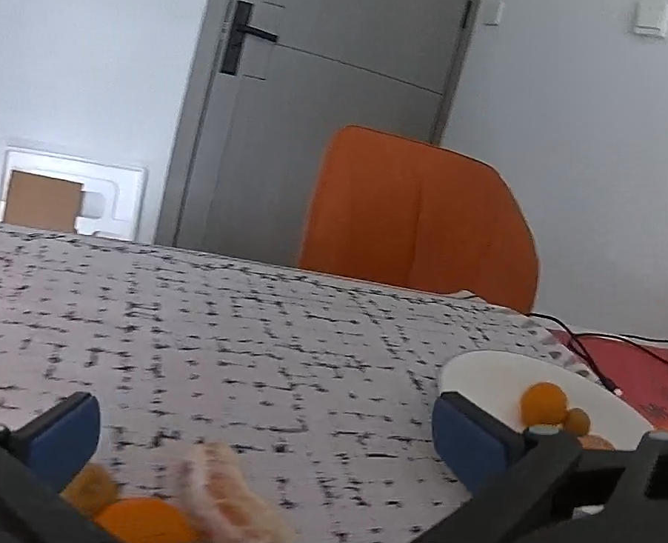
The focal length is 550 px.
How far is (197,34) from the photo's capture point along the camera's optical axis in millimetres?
1533

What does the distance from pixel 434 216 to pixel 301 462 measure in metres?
0.700

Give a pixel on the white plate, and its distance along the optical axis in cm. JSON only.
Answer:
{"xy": [497, 373], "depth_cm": 42.4}

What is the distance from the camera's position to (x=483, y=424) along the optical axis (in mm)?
118

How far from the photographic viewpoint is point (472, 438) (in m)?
0.119

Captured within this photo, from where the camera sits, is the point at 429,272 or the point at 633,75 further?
the point at 633,75

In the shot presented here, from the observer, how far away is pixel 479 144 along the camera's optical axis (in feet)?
5.518

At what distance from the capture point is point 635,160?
3.574 feet

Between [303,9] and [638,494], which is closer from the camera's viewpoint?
[638,494]

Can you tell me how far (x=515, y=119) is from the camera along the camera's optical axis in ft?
4.988

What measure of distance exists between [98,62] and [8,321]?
4.642 feet

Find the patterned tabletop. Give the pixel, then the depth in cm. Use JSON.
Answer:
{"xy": [164, 336], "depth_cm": 38.0}

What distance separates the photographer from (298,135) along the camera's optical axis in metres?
1.744

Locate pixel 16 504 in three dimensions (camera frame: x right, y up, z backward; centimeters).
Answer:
(-4.5, -3.4, -6.4)

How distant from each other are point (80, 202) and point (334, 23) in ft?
3.225

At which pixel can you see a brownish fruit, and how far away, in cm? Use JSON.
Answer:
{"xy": [91, 490], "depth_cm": 20.6}

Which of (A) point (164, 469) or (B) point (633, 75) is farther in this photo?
(B) point (633, 75)

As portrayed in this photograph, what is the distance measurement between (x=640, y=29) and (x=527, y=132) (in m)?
0.481

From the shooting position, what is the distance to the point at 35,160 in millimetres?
1500

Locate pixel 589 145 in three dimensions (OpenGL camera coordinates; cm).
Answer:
(63.7, 30.5, -123.6)
